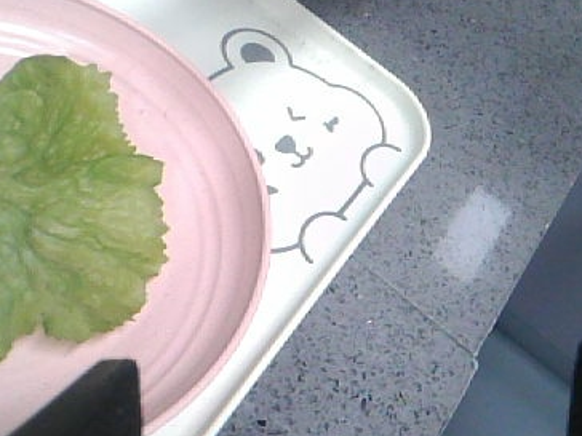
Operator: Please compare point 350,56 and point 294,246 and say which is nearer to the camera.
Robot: point 294,246
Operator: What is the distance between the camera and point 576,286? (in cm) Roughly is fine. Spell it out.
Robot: one hundred eight centimetres
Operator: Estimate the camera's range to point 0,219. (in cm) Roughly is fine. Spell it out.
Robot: twenty-six centimetres
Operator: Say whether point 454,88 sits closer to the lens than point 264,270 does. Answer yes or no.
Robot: no
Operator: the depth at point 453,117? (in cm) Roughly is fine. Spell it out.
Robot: forty-one centimetres
